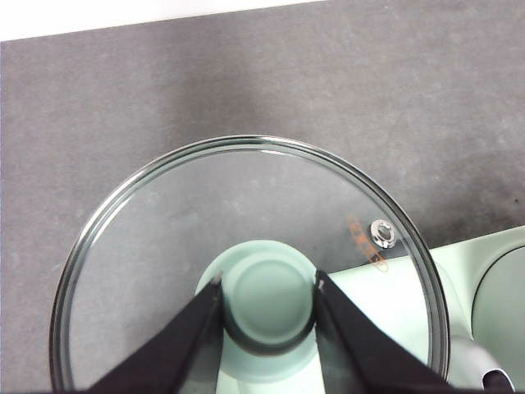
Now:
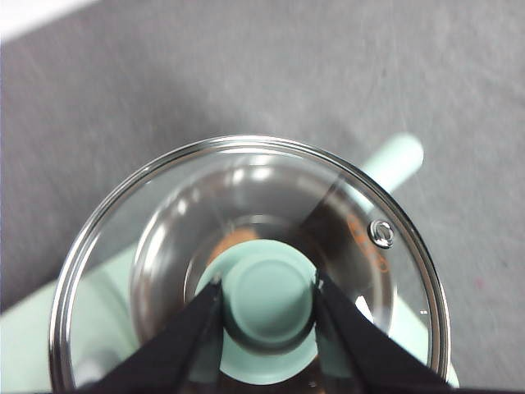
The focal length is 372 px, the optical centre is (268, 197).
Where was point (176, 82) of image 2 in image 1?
[474, 95]
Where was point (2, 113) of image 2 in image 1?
[315, 69]
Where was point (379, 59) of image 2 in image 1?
out of view
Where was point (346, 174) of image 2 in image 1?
moved
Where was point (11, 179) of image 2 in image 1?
[313, 133]
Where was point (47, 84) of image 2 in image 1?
[358, 56]
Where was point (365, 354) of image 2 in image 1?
on the gripper
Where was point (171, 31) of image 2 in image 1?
[478, 44]
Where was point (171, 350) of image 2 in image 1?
on the gripper
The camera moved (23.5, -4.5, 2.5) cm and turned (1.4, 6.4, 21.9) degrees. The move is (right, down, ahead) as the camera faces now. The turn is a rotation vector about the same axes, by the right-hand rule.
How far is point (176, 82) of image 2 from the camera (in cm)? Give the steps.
In image 1: (474, 95)
Lens distortion: small
Corrected for the turn = (474, 95) rotated by (-1.4, -6.4, -21.9) degrees = (375, 51)
Disparity in x = 375 - 176 = 199 px
Pixels from centre = 375 - 268 = 107 px
Depth = (focal length · move right - pixels from centre · move ahead) / disparity = (372 · 23.5 - 107 · 2.5) / 199 = (8742 - 267.5) / 199 = 8474.5 / 199 = 42.6 cm
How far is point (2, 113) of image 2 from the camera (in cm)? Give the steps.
In image 1: (315, 69)
Lens distortion: small
Corrected for the turn = (315, 69) rotated by (-1.4, -6.4, -21.9) degrees = (225, 79)
Disparity in x = 225 - 2 = 223 px
Pixels from centre = 225 - 268 = -43 px
Depth = (focal length · move right - pixels from centre · move ahead) / disparity = (372 · 23.5 - (-43) · 2.5) / 223 = (8742 - (-107.5)) / 223 = 8849.5 / 223 = 39.7 cm
